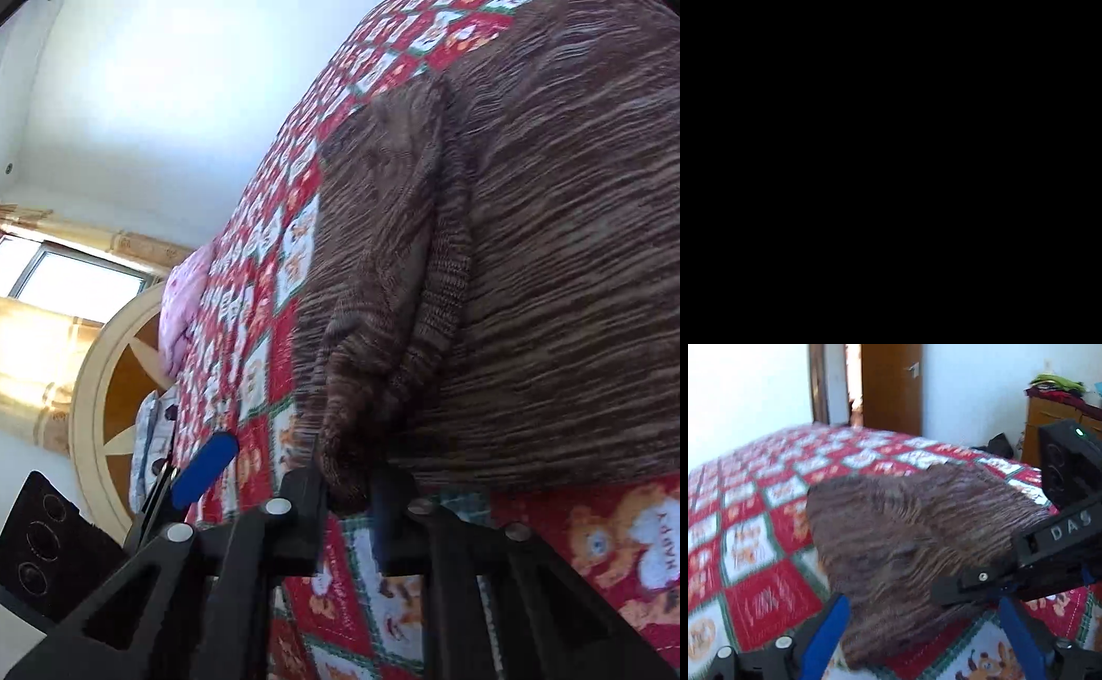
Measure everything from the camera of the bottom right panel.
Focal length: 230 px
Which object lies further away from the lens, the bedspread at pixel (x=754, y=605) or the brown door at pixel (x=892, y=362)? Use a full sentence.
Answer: Depth comparison of the bedspread at pixel (x=754, y=605) and the brown door at pixel (x=892, y=362): the farther is the brown door.
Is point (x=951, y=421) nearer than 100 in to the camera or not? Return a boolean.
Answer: true
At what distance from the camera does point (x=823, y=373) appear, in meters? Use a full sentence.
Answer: From the viewpoint of this photo, point (x=823, y=373) is 3.430 m away.
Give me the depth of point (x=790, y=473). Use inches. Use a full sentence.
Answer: The distance from the camera to point (x=790, y=473) is 19.3 in.
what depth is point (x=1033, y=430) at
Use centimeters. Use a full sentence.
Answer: From the lens, point (x=1033, y=430) is about 108.5 cm away.
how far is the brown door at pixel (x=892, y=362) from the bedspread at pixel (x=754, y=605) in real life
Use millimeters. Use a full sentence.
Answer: The distance separating the bedspread at pixel (x=754, y=605) and the brown door at pixel (x=892, y=362) is roughly 2603 mm.
